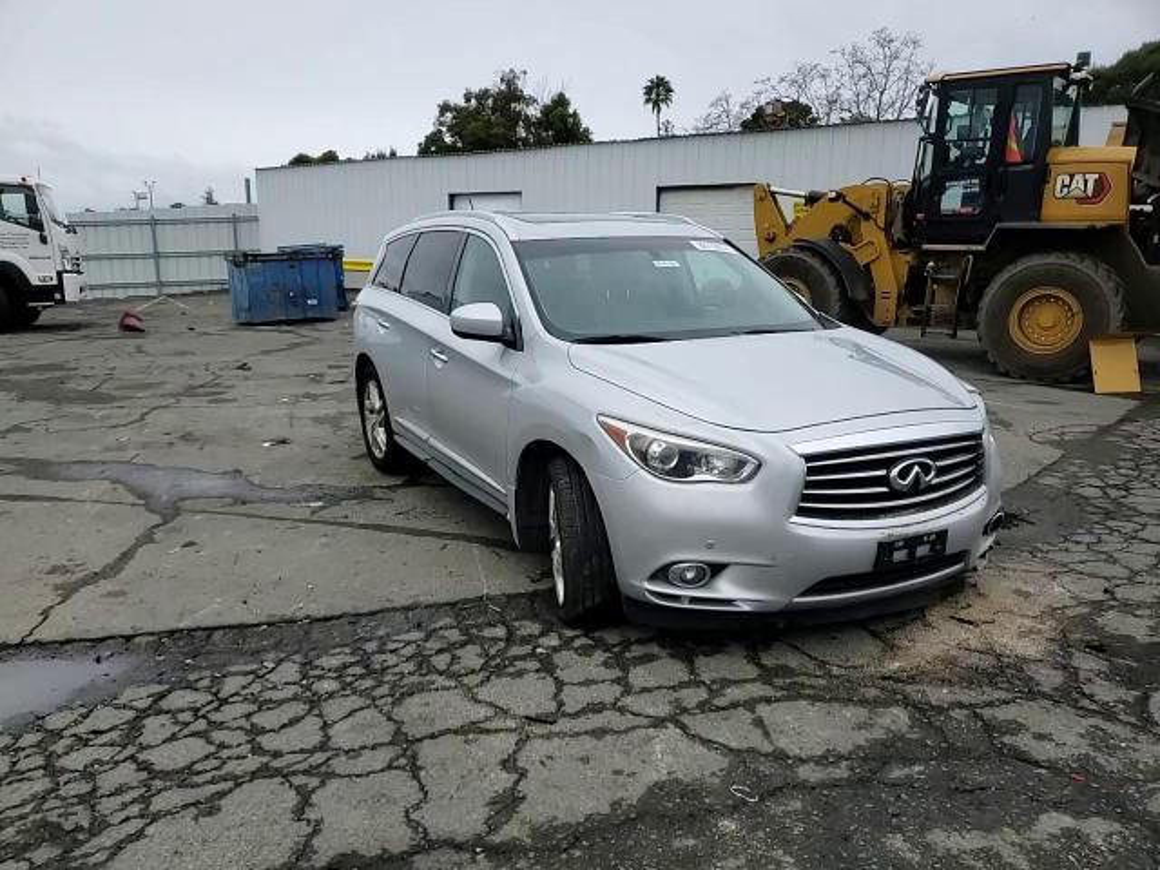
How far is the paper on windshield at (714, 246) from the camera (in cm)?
511.3
